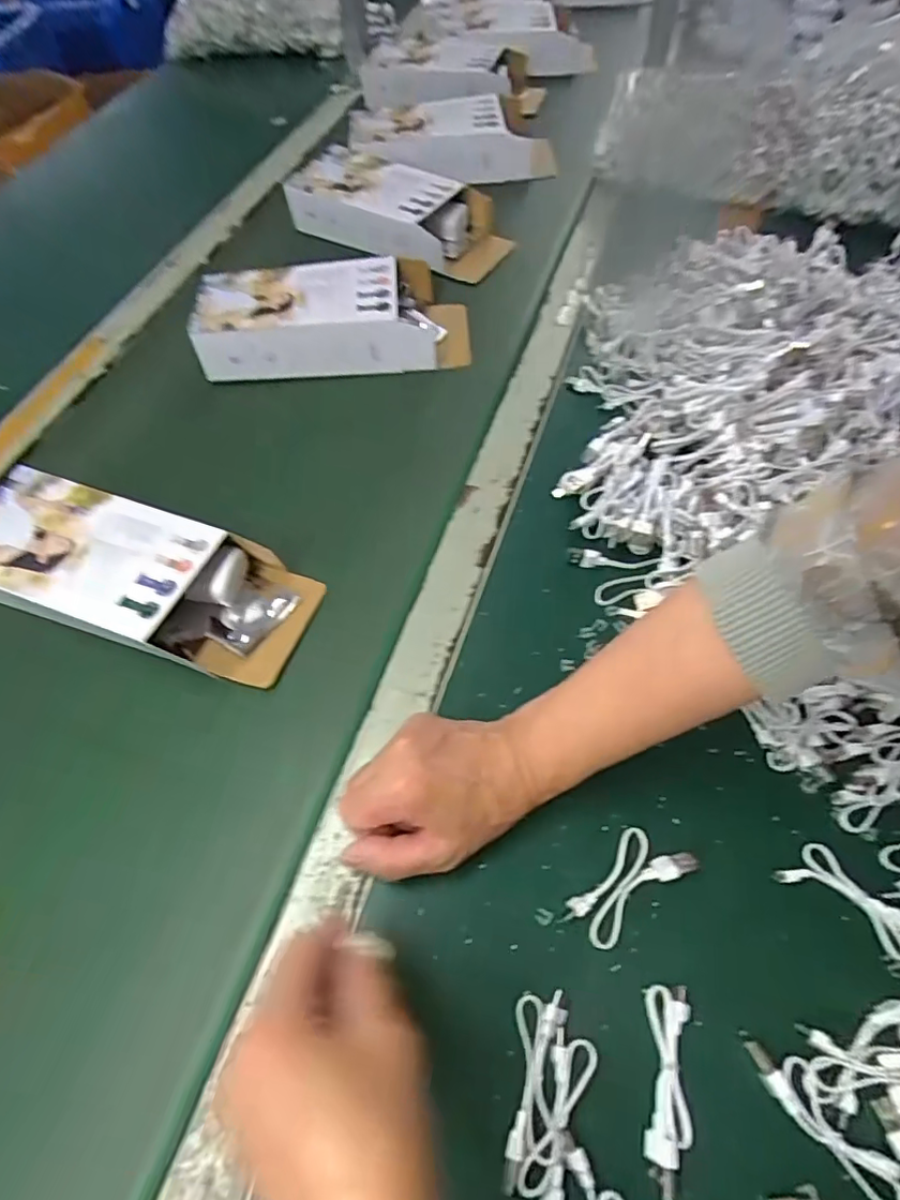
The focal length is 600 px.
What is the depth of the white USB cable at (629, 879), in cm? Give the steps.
Edge pixels: (593, 947), (688, 852)
True size ≈ 7.4 cm
Size in the image = sqrt((688 - 593)^2 + (947 - 852)^2) = 134 px
Depth = focal length * true size / size in the image = 600 * 7.4 / 134 = 33.1 cm
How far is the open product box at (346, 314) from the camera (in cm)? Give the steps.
Edge pixels: (187, 328), (466, 310)
True size ≈ 27.5 cm
Size in the image = sqrt((466 - 187)^2 + (328 - 310)^2) = 280 px
Depth = focal length * true size / size in the image = 600 * 27.5 / 280 = 58.9 cm
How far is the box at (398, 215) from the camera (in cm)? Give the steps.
Edge pixels: (288, 179), (513, 248)
True size ≈ 27.2 cm
Size in the image = sqrt((513 - 288)^2 + (248 - 179)^2) = 235 px
Depth = focal length * true size / size in the image = 600 * 27.2 / 235 = 69.4 cm
